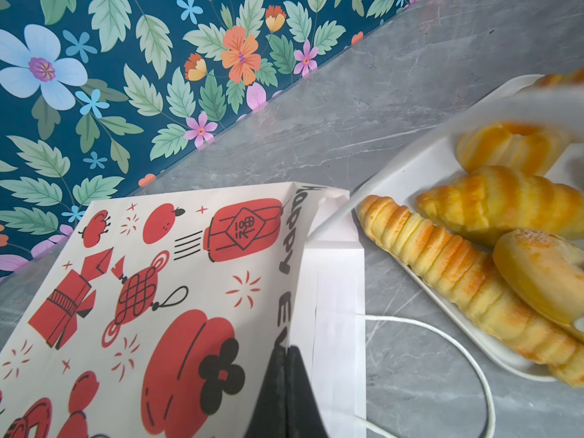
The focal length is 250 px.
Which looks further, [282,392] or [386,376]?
[386,376]

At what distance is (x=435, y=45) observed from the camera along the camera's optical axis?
427mm

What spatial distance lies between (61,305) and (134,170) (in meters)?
0.26

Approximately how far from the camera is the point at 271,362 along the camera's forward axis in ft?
0.27

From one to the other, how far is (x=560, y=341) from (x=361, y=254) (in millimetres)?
153

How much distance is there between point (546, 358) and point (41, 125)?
0.59 meters

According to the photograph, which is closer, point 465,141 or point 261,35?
point 465,141

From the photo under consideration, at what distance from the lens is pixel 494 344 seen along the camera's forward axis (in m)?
0.20

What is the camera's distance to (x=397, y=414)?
197 mm

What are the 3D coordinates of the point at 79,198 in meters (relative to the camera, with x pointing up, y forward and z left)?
(0.033, 0.404, 0.357)

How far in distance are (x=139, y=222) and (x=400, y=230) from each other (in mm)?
257

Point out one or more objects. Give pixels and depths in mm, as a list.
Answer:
- croissant (513,204): 210 mm
- paper bag (163,273): 193 mm
- long loaf (463,280): 203 mm

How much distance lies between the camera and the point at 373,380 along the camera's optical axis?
0.695ft

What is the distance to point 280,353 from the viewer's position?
8.7cm

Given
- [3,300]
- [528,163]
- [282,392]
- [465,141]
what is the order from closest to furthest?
[282,392]
[528,163]
[465,141]
[3,300]

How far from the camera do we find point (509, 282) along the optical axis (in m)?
0.18

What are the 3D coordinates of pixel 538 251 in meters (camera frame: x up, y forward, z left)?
(-0.020, 0.164, -0.163)

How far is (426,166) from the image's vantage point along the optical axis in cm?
30.4
